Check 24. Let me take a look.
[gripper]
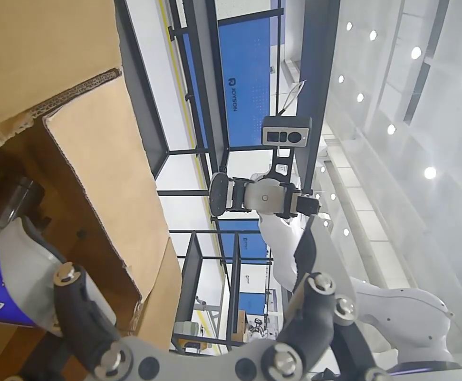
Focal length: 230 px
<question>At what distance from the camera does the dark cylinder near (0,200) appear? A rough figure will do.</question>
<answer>Roughly 0.2 meters</answer>
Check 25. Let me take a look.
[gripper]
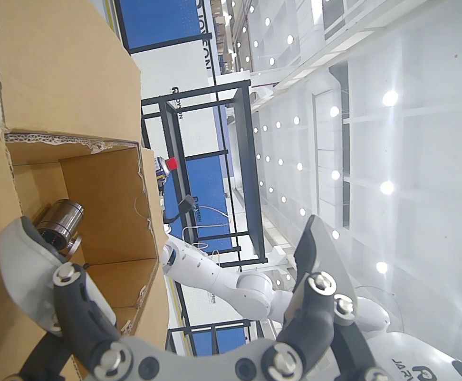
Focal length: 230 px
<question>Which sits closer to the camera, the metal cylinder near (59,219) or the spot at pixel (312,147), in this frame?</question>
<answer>The metal cylinder near (59,219)</answer>
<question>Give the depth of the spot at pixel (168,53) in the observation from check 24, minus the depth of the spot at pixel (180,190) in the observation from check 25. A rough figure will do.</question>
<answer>1.5 meters</answer>
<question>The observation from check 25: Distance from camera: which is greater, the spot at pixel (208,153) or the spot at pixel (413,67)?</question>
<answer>The spot at pixel (413,67)</answer>
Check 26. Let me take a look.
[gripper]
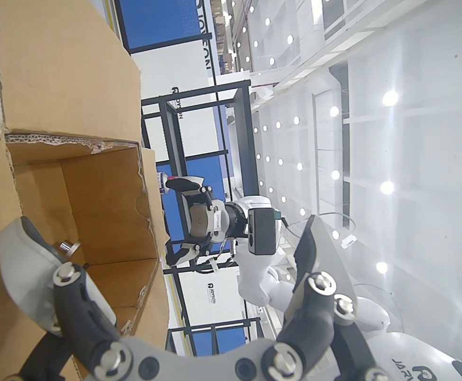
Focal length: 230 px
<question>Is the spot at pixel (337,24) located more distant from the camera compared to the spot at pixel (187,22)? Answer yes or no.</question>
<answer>Yes</answer>
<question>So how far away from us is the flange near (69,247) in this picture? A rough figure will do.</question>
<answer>Roughly 0.4 meters</answer>
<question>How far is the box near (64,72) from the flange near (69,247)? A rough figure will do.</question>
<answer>Roughly 0.3 meters</answer>
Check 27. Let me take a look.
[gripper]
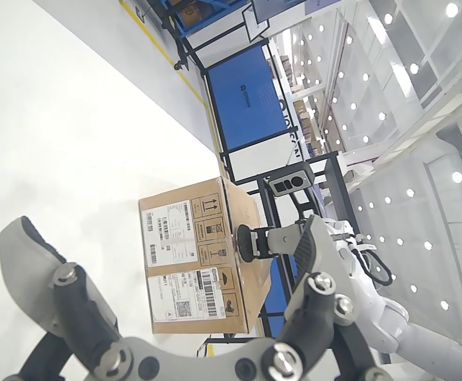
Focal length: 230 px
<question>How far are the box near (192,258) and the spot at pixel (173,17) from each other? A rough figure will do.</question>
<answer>Roughly 3.3 meters</answer>
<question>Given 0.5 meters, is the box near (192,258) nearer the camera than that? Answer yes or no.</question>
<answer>Yes</answer>
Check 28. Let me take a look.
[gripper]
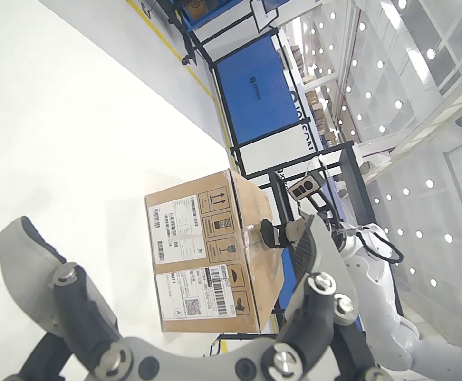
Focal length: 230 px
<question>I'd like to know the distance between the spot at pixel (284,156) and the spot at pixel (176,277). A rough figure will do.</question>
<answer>Roughly 3.2 meters</answer>
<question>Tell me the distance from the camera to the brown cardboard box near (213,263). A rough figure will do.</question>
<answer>Roughly 0.3 meters</answer>
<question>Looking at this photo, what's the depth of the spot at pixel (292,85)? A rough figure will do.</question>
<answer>Roughly 3.4 meters</answer>
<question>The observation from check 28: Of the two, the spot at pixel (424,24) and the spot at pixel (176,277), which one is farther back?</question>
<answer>The spot at pixel (424,24)</answer>
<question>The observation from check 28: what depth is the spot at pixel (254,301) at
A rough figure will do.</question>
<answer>Roughly 0.3 meters</answer>
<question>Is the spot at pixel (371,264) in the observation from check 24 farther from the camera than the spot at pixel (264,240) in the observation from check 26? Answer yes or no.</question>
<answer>Yes</answer>
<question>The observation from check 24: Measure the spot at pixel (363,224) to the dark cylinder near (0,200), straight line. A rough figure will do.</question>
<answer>Roughly 6.2 meters</answer>
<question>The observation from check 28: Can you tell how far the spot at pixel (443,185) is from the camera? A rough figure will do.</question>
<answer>Roughly 4.8 meters</answer>
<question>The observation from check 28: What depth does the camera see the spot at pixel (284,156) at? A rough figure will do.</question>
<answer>Roughly 3.3 meters</answer>
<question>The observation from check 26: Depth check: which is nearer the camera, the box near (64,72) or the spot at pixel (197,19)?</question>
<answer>The box near (64,72)</answer>
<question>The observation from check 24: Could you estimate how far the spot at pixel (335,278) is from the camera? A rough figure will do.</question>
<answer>Roughly 0.1 meters</answer>
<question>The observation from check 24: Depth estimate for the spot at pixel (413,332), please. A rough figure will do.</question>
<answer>Roughly 0.4 meters</answer>
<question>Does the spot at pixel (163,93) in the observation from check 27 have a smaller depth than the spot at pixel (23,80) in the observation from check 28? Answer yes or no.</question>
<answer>No</answer>
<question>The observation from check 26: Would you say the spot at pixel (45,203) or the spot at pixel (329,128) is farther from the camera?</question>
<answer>The spot at pixel (329,128)</answer>
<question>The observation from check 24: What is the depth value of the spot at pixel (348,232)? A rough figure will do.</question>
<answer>Roughly 5.7 meters</answer>
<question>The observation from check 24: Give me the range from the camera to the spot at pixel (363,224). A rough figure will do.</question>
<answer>Roughly 5.5 meters</answer>
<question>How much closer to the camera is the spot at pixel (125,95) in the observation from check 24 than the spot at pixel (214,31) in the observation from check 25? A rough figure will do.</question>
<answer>2.7 meters</answer>
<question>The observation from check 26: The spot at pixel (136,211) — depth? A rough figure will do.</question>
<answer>Roughly 0.4 meters</answer>
